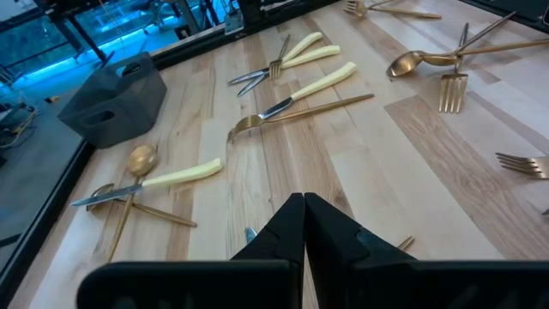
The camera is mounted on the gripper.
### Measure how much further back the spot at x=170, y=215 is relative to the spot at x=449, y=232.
110 mm

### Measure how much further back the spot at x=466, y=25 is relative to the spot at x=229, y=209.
106 mm

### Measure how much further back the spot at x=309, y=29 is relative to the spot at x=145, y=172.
187 mm

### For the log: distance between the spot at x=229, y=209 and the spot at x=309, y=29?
457 mm

